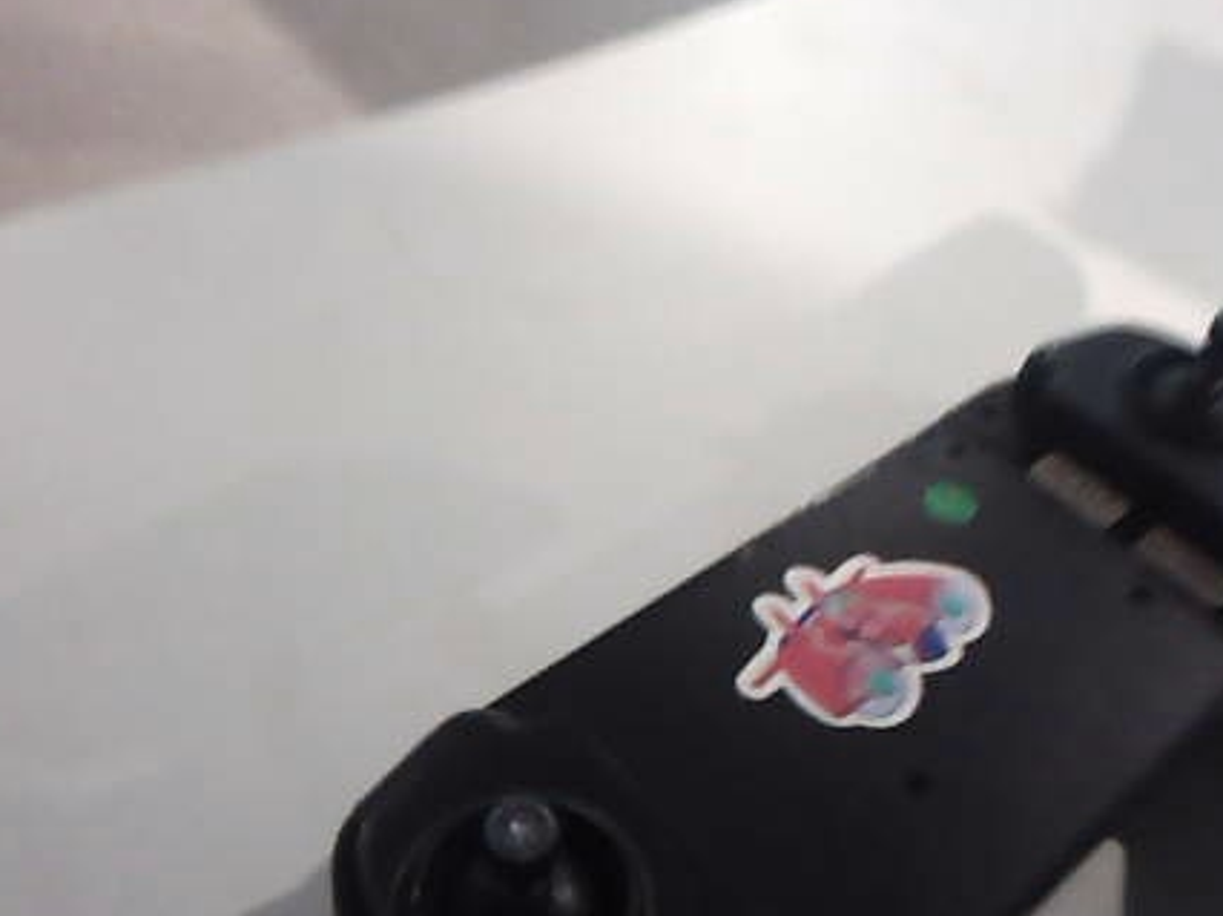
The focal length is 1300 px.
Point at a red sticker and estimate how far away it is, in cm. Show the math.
Location: (859, 633)
Edge pixels: (768, 631), (962, 652)
Size in the image = √((962 - 768)² + (652 - 631)²) = 195 px
Physical size ≈ 3.5 cm
Depth = focal length × physical size / size in the image = 1300 × 3.5 / 195 = 23.3 cm
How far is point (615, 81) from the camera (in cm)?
34.8
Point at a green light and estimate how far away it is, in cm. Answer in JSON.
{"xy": [948, 501], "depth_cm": 25.3}
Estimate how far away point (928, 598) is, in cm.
23.8
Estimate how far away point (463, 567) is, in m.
0.252
